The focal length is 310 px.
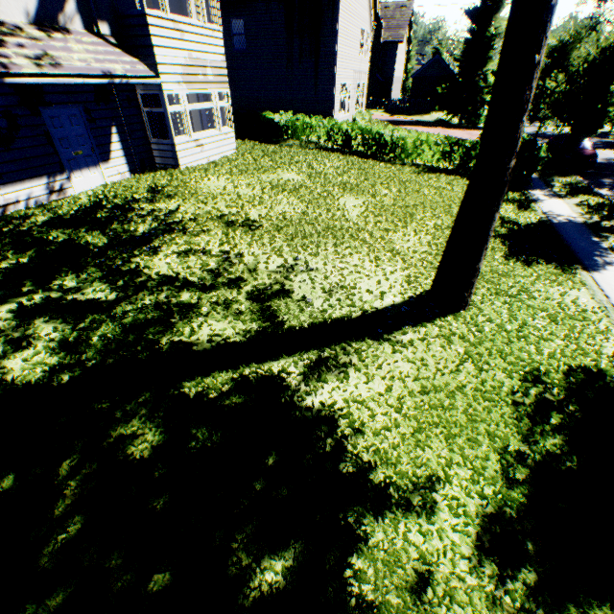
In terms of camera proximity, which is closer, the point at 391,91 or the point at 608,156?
the point at 608,156

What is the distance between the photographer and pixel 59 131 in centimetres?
873

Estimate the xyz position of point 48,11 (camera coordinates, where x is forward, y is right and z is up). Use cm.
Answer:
(793, -668, 765)

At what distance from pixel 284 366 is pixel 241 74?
23801 millimetres

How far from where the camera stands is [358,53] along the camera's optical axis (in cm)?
2275

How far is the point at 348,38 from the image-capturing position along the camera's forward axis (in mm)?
20031

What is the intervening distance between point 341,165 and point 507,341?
39.2ft

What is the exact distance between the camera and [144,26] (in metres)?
9.45

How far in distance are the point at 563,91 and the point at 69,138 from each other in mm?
22275

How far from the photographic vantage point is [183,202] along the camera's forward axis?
942cm

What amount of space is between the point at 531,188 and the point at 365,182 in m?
8.84

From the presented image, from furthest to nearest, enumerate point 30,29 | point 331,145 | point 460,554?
point 331,145
point 30,29
point 460,554

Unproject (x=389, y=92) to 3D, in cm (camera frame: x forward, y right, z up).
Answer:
(4134, 1118, 2888)

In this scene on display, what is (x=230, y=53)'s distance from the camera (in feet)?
67.3

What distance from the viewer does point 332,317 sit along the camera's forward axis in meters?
5.71

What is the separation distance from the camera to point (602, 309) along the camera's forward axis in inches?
281

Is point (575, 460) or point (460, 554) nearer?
point (460, 554)

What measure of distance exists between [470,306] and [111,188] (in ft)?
35.6

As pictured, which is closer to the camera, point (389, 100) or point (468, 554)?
point (468, 554)

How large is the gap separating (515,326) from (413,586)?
527cm

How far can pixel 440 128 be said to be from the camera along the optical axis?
32688 mm

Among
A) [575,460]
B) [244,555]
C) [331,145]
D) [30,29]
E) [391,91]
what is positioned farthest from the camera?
[391,91]

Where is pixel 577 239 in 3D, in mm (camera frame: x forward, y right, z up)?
(10266, 9031, 2262)
